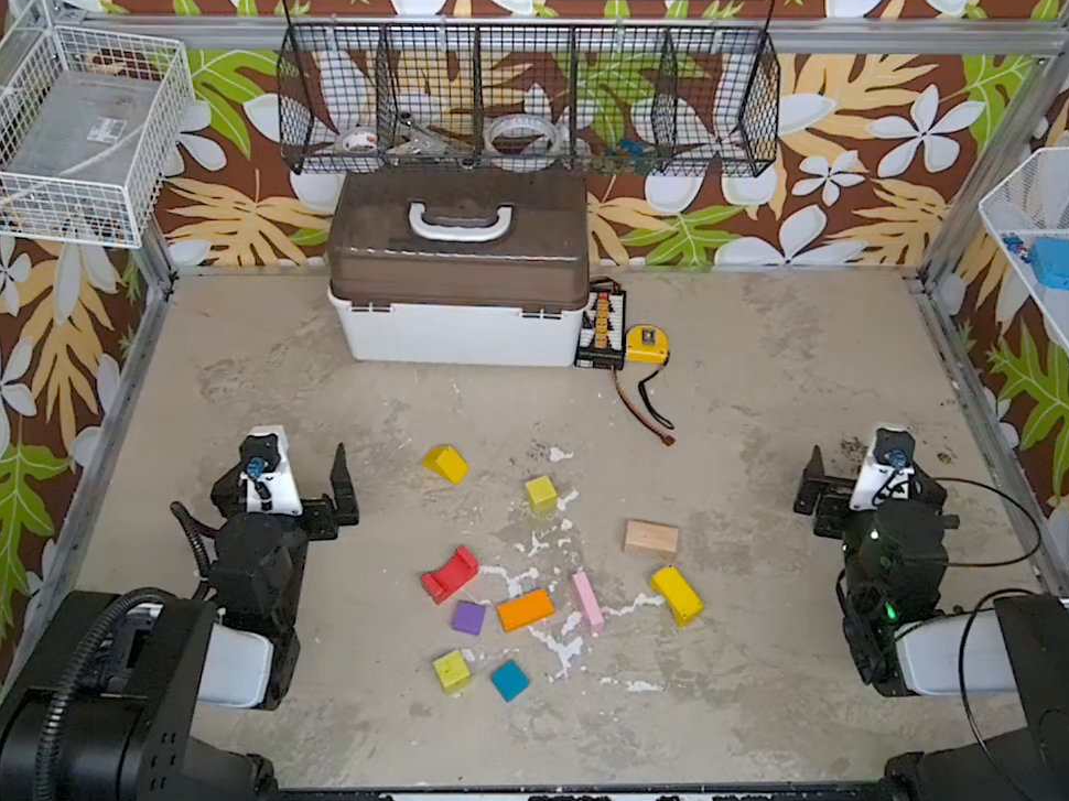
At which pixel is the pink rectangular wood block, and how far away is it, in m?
(591, 615), 0.876 m
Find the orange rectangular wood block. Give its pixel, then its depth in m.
(529, 608), 0.898 m
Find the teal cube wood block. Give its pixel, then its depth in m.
(509, 680), 0.855 m
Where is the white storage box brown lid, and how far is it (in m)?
(449, 267), 0.960 m
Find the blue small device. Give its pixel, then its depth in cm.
(1068, 263), 87.5 cm
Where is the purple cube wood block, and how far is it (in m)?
(470, 617), 0.898 m
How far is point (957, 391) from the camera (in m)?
1.124
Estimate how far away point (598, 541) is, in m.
0.952
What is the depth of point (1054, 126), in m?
1.012
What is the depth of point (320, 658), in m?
0.876
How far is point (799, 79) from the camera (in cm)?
102.1
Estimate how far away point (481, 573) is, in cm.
92.9
